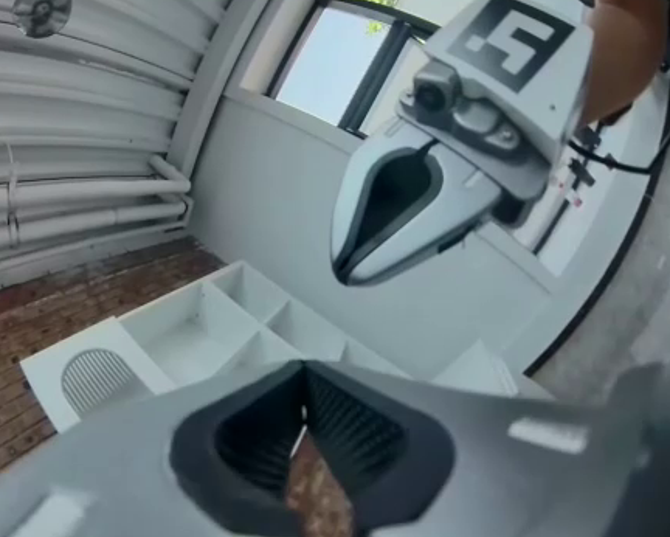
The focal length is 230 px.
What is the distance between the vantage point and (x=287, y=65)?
1276 mm

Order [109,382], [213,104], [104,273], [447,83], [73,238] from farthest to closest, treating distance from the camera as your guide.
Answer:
[213,104] → [104,273] → [73,238] → [109,382] → [447,83]

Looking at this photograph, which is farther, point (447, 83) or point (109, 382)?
point (109, 382)

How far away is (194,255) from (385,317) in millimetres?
1289

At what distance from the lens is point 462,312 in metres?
1.276

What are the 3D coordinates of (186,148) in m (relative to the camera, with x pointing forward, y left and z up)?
(1.188, 0.930, 0.772)

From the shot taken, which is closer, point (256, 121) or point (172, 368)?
point (172, 368)

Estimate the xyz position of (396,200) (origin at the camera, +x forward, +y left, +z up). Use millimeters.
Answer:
(157, -43, 45)

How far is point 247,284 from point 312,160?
76.6cm

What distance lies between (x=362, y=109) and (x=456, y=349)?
1565mm

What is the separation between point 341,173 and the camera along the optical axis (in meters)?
1.199

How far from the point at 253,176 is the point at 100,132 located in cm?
93.5

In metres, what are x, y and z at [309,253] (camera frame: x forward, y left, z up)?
(1.369, 0.148, 0.086)

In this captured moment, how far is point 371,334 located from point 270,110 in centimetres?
147.3

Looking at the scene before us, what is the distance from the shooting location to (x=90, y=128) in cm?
66.5

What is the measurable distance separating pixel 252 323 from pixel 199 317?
28.0 centimetres

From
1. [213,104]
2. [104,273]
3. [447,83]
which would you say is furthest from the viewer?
[213,104]

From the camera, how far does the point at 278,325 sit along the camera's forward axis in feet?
3.728

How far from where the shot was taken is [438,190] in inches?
4.83

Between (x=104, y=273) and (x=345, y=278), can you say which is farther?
(x=104, y=273)

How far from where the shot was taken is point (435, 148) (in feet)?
0.408

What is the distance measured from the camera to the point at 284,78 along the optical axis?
1319mm

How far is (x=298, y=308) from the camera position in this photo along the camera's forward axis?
1.124 meters
